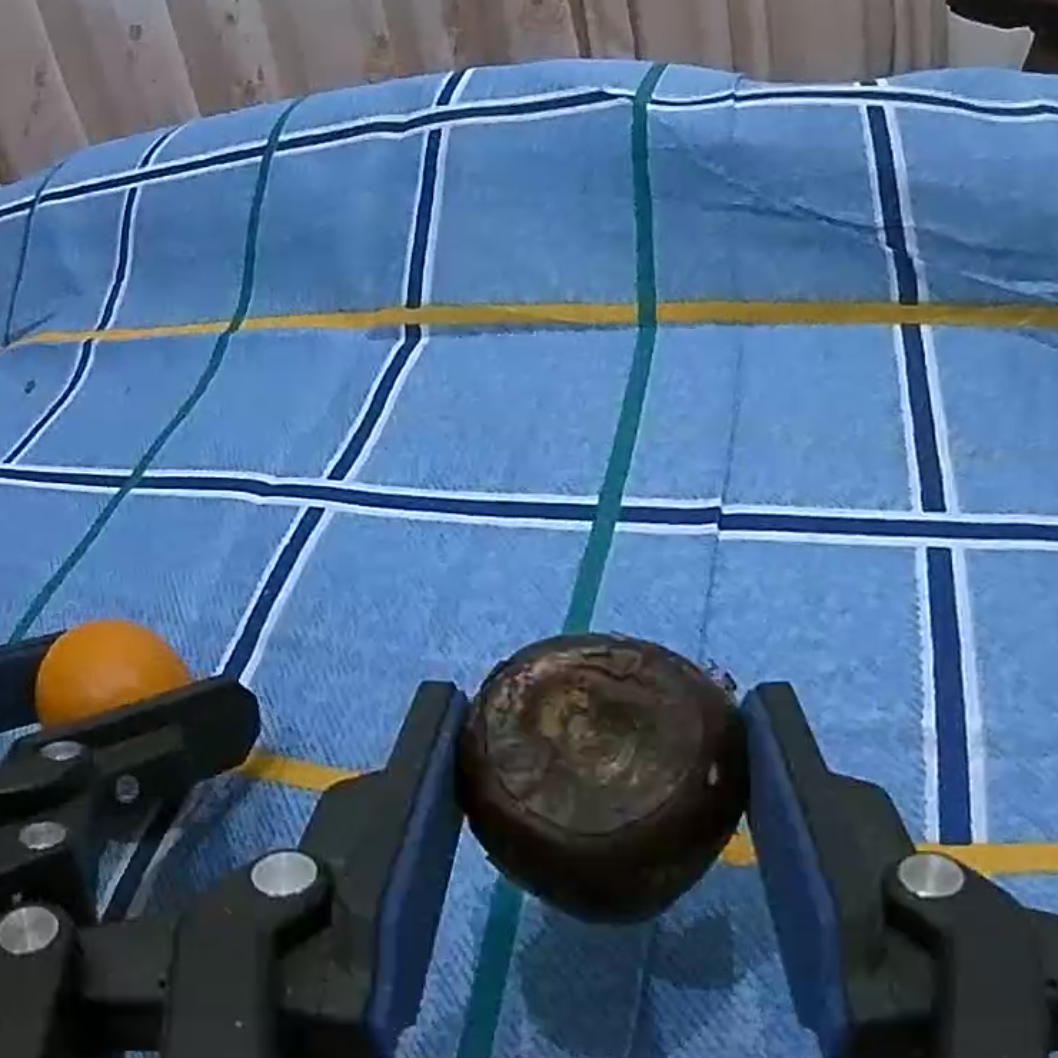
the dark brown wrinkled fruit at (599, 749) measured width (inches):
1.5
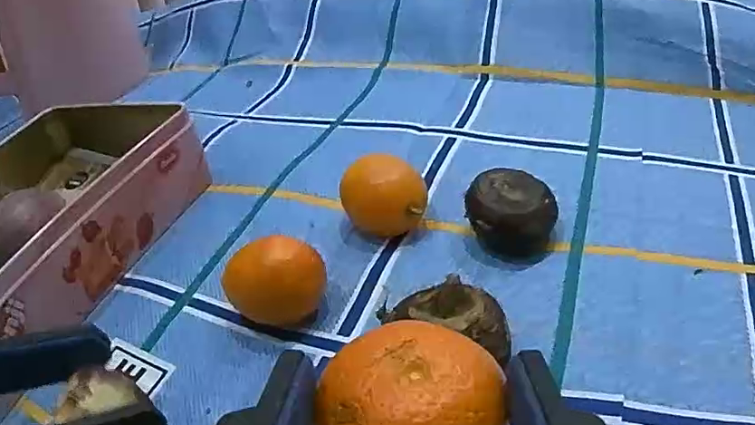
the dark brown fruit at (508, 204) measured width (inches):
1.5
